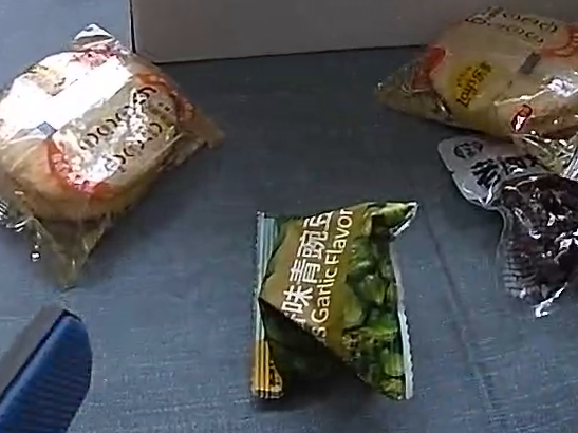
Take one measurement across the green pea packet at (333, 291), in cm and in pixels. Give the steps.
True size ≈ 5.5 cm
Opposite edges: (331, 375), (337, 207)
Size in pixels = √((337 - 331)² + (375 - 207)²) = 168 px
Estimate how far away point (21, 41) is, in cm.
27.5
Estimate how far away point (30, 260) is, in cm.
20.5
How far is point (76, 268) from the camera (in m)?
0.207
